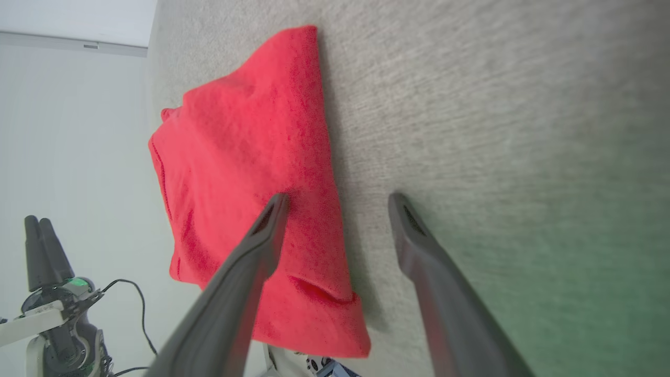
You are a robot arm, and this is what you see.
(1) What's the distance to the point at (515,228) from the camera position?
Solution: 73 mm
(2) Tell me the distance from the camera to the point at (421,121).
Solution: 85 mm
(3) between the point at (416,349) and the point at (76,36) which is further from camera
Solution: the point at (76,36)
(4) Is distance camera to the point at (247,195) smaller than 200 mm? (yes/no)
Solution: yes
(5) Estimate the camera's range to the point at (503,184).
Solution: 73 mm
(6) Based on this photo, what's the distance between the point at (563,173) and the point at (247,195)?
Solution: 118 mm
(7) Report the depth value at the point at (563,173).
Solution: 63 mm
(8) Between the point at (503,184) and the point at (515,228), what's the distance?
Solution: 13 mm
